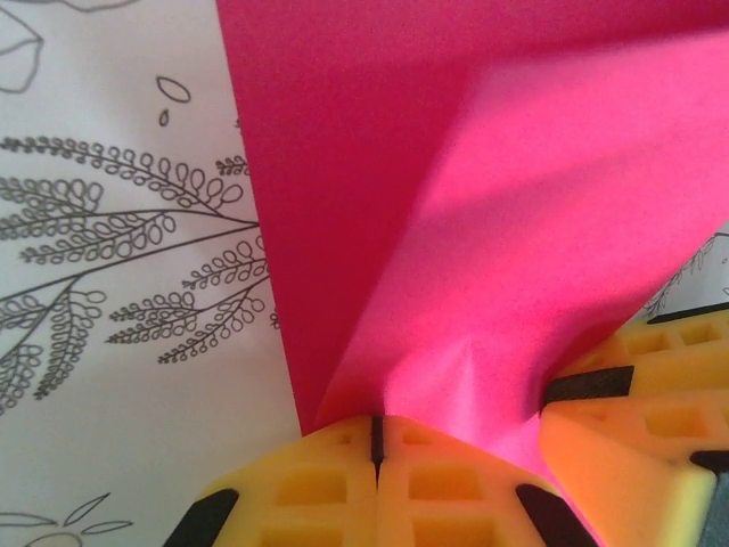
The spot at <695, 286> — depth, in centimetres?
~14.5 centimetres.
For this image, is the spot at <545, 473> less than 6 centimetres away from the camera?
No.
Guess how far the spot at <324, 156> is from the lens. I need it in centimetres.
~7.1 centimetres.
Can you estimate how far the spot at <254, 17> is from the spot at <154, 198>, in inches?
~1.1 inches.
